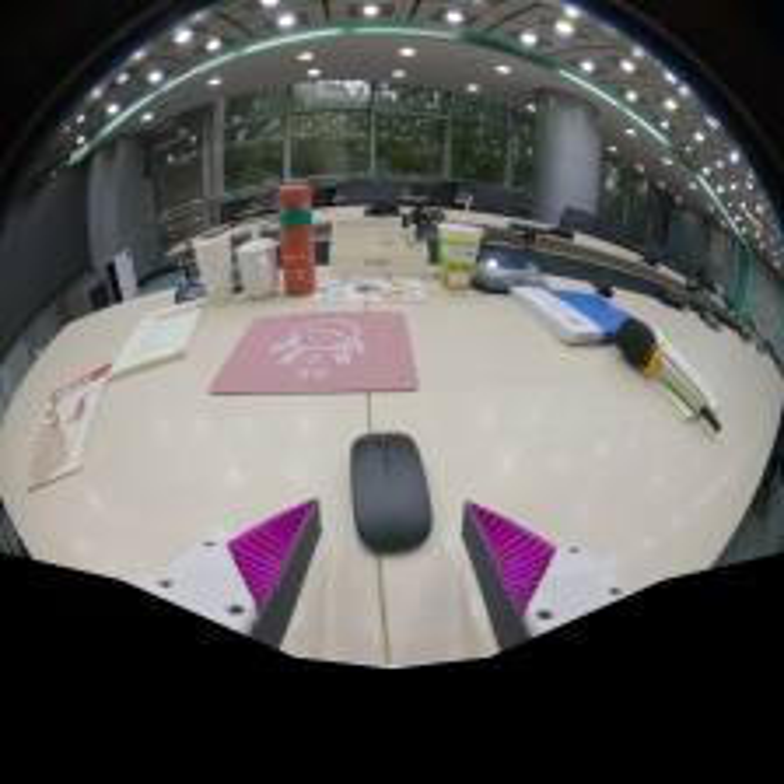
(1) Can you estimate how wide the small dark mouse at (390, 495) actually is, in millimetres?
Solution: 54 mm
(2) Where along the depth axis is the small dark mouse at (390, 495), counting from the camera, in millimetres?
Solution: 214 mm
